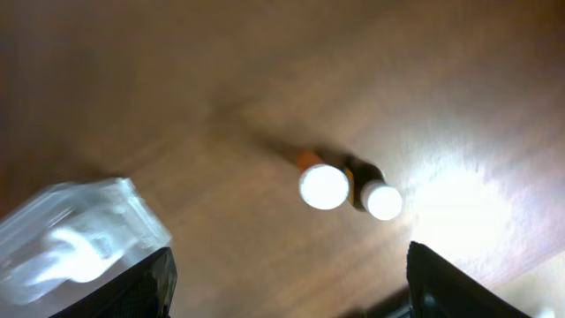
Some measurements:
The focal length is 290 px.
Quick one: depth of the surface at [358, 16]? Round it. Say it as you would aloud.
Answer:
thirteen inches
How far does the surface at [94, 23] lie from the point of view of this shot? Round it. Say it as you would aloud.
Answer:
thirteen inches
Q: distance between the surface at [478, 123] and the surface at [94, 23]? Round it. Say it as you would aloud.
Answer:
nineteen inches
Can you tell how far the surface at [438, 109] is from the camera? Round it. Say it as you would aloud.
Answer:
fourteen inches
